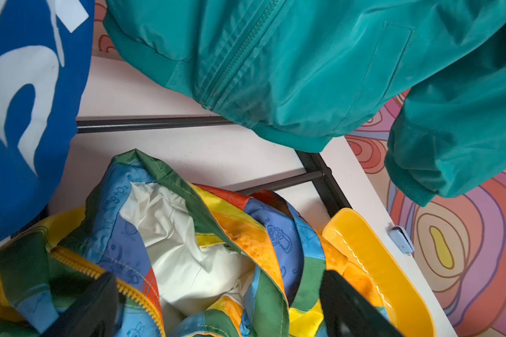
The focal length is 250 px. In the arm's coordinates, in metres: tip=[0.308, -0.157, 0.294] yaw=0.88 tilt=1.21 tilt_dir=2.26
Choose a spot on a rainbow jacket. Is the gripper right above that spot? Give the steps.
Rainbow jacket: at (215, 259)
Where the gripper would land: (135, 326)
Offset right in the picture ~ 0.080 m
Offset up in the picture ~ 0.063 m
Picture right, in the arm's axes = (cos(yaw), sin(yaw)) = (cos(0.88), sin(0.88)) = (0.637, 0.771)
Picture up, in the arm's axes = (-sin(yaw), cos(yaw)) = (-0.771, 0.637)
Move = offset right * picture right + offset up * picture up = 0.080 * (0.637, 0.771) + 0.063 * (-0.771, 0.637) = (0.002, 0.102) m
Goal = tip + move = (0.308, -0.157) + (0.002, 0.102) = (0.310, -0.055) m
Distance to move = sqrt(0.002**2 + 0.102**2) = 0.102 m
Lined up (within 0.02 m)? 0.102 >= 0.02, so no
